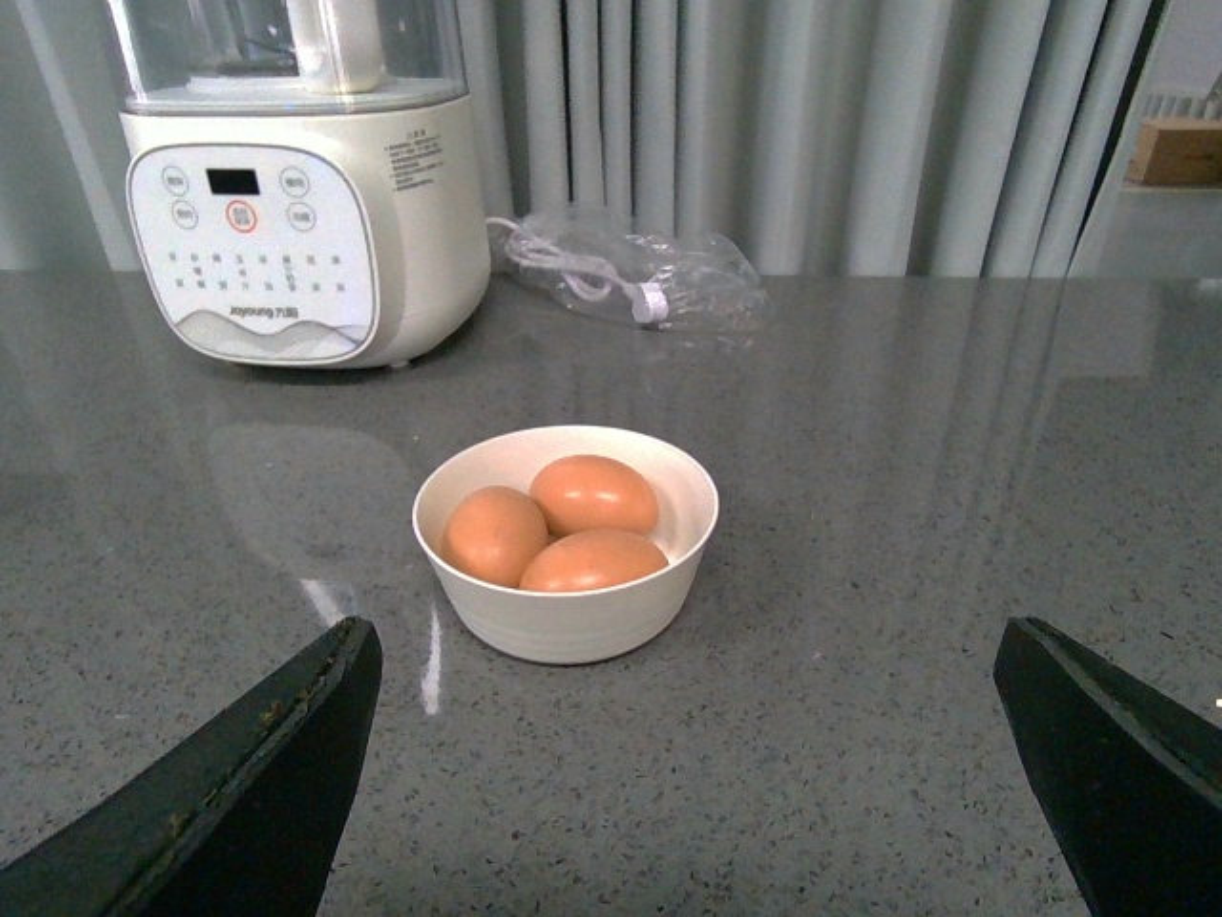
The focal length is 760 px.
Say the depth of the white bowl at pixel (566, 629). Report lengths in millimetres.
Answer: Its depth is about 260 mm.
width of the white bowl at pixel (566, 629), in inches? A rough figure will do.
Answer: Around 4 in across.
